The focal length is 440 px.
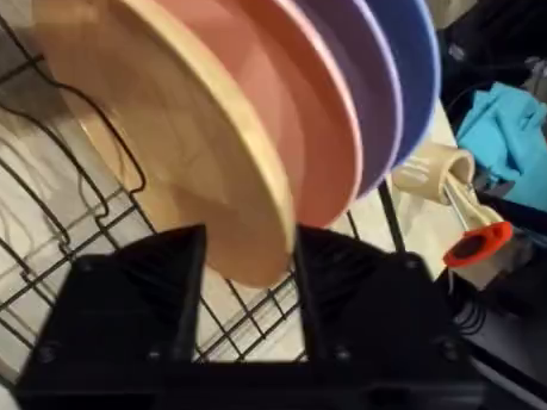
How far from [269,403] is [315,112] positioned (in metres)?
0.134

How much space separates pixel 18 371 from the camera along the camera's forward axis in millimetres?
293

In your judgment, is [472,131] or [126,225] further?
[472,131]

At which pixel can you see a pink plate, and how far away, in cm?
(316, 100), 19.4 cm

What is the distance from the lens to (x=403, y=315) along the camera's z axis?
0.130 meters

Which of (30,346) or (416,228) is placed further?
(416,228)

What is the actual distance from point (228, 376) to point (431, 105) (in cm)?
15.1

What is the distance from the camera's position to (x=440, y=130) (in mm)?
503

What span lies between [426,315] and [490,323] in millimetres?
2715

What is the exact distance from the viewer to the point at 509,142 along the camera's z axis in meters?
1.682

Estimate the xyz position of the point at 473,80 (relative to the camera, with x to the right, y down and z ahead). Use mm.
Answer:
(789, -494, 1779)

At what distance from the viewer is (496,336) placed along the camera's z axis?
2.444m

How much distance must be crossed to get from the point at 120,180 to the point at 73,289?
0.143 meters

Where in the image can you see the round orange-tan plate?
[174, 135]

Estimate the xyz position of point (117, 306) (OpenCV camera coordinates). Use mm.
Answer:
(-48, 31, 132)

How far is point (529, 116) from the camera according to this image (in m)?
1.729

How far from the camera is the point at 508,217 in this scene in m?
1.283

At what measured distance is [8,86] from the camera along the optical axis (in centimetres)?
24.1

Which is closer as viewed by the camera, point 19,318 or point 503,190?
point 19,318
